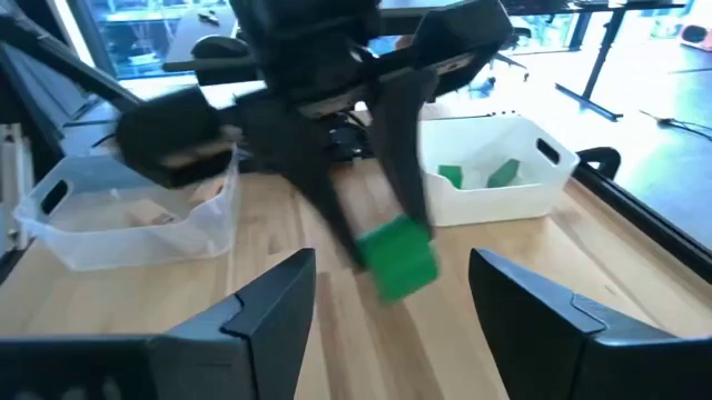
Would you mind estimating how wide the green block at 396,250 is, in m? Round it.
Answer: 0.03 m.
